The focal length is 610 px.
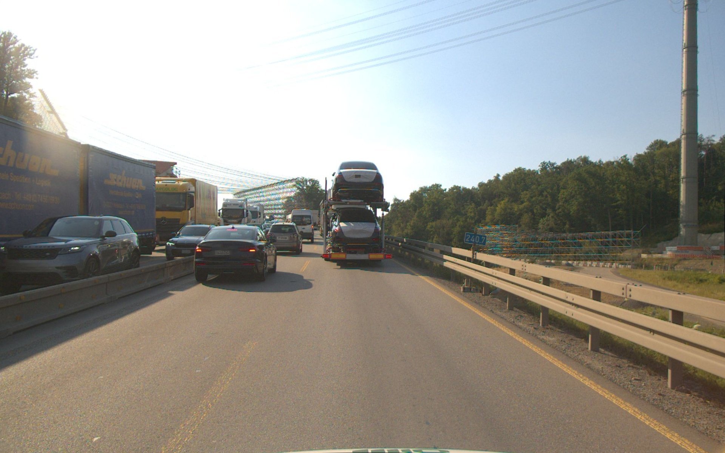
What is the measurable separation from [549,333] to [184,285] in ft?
30.7

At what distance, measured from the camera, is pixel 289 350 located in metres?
7.49

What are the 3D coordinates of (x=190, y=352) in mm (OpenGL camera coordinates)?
(-2135, -1475, -7298)

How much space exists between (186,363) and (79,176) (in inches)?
598

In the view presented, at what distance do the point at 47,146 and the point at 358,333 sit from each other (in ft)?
42.9

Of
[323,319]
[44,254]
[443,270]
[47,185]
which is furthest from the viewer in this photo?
[443,270]

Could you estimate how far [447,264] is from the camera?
1747 centimetres

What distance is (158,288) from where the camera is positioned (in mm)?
14519

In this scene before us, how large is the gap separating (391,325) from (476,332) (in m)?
1.31

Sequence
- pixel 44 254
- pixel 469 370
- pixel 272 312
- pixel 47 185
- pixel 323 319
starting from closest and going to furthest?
pixel 469 370 < pixel 323 319 < pixel 272 312 < pixel 44 254 < pixel 47 185

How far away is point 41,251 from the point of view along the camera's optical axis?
12.5 meters

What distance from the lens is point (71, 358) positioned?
6953mm

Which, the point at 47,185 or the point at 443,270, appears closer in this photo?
the point at 47,185

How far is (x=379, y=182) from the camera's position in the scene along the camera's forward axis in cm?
2160

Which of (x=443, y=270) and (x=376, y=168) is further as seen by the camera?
(x=376, y=168)

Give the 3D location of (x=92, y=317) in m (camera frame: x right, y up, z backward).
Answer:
(-4.54, -1.48, -10.03)

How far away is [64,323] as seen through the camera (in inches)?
367

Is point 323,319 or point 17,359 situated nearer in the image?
point 17,359

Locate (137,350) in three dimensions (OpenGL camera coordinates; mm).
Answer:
(-2782, -1462, -7341)

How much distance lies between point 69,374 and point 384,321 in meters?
4.93

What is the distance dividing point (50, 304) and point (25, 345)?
1.97 metres

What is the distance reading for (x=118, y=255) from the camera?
48.6 feet

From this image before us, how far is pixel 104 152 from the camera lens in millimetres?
21730
